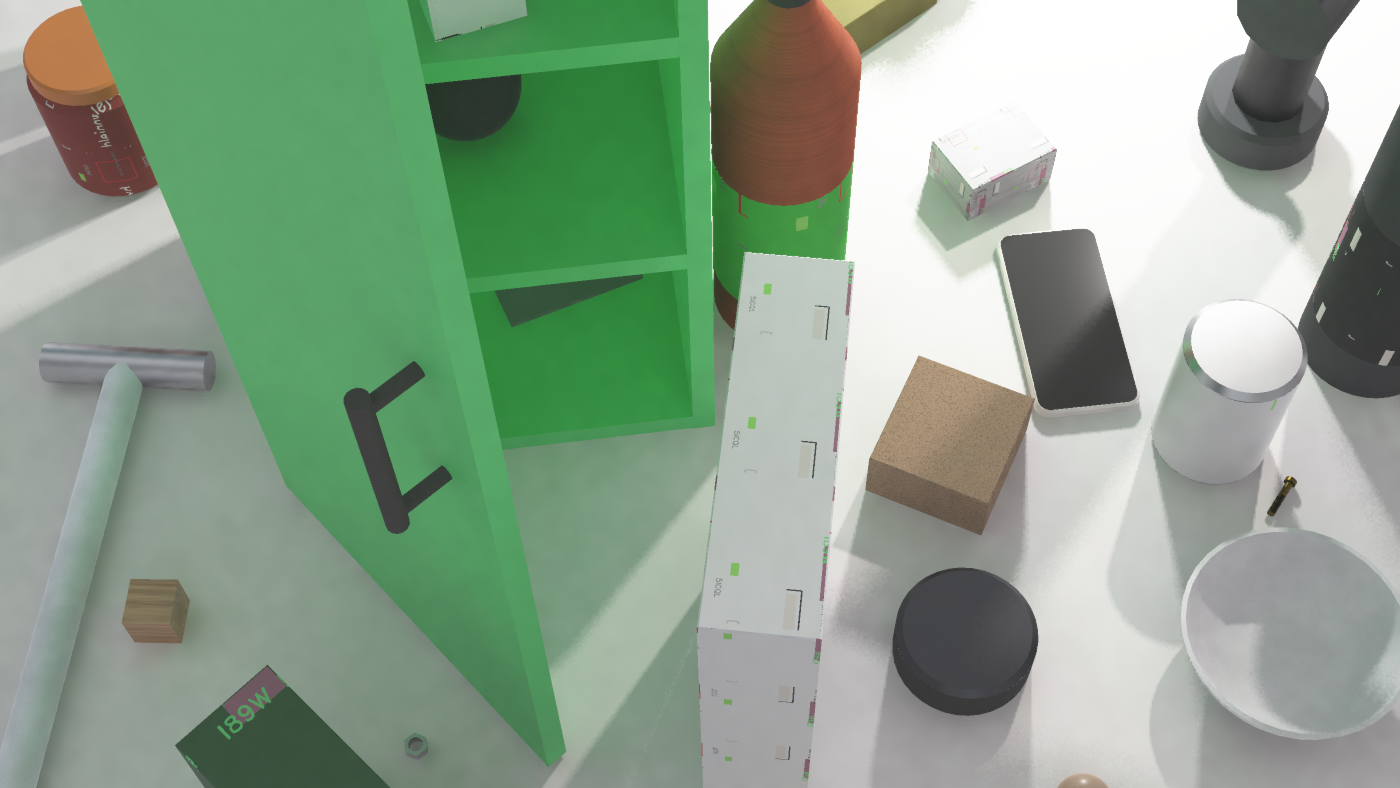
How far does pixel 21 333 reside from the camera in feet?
4.21

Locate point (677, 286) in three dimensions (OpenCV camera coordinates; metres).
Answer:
(-0.015, -0.070, 1.229)

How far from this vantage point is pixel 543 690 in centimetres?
102.8

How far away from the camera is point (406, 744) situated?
44.05 inches

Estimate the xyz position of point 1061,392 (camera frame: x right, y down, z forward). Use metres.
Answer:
(0.237, -0.001, 1.237)

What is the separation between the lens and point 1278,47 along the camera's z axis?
4.078 ft

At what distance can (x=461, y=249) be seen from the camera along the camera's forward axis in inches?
42.29

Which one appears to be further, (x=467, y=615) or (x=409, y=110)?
(x=467, y=615)

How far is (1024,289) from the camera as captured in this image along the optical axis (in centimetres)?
128.0

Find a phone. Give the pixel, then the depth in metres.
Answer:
(1067,323), 1.265 metres

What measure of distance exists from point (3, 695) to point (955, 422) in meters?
0.61

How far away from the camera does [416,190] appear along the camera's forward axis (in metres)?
0.64

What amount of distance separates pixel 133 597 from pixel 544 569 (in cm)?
25.0

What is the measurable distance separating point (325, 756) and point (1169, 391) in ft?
1.84

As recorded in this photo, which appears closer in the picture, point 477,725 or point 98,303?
point 477,725

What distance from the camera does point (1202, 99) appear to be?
1347 millimetres

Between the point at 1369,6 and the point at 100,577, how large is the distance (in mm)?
997

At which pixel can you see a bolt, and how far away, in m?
[1282, 495], 1.197 m

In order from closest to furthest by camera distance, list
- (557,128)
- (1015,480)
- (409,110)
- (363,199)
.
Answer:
1. (409,110)
2. (363,199)
3. (557,128)
4. (1015,480)
